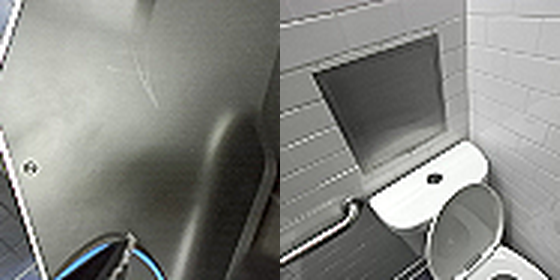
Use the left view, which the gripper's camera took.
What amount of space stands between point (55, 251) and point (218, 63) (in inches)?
8.38

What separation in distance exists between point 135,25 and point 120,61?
1.31 inches

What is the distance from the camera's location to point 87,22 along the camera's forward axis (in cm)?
22.5

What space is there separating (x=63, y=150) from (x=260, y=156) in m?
0.157

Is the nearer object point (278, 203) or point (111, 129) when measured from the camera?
point (278, 203)

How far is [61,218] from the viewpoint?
221 mm

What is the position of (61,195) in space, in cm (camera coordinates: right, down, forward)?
(-6.4, 4.5, 22.1)

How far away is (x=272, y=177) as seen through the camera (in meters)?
0.194

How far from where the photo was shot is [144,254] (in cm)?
22.7

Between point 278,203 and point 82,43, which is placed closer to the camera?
point 278,203

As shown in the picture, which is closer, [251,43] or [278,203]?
[278,203]

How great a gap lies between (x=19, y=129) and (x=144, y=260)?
14.9cm

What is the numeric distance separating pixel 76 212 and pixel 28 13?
0.163 meters

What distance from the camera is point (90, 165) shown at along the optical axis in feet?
0.738

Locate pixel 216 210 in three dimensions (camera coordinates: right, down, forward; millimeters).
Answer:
(64, 59, 220)

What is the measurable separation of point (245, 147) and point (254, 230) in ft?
0.218

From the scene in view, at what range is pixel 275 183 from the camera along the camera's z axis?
0.208 m

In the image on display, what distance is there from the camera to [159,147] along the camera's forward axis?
0.231m

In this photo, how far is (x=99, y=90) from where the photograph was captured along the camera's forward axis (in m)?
0.226

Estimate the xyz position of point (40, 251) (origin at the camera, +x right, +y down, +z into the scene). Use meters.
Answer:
(-0.079, 0.089, 0.217)

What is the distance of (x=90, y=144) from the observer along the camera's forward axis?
225 millimetres
